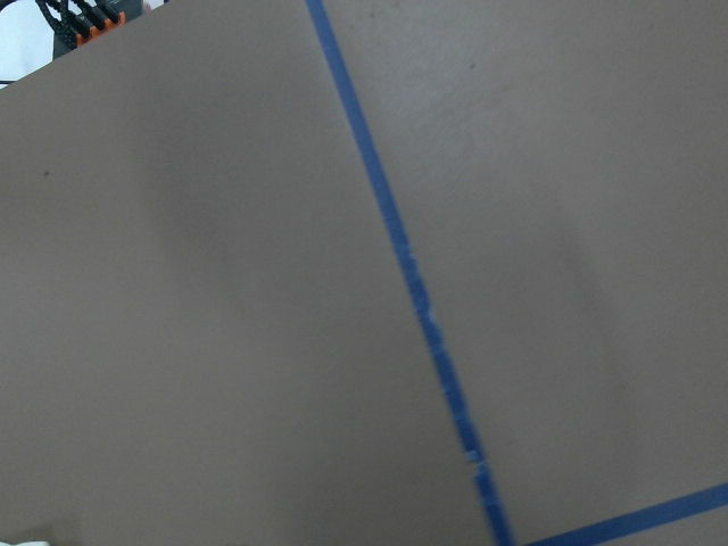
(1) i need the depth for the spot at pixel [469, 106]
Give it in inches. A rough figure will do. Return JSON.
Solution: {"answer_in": 12}
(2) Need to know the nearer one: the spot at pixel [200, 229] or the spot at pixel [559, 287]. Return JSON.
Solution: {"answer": "spot at pixel [559, 287]"}
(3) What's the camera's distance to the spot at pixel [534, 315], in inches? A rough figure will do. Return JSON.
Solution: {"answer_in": 11}
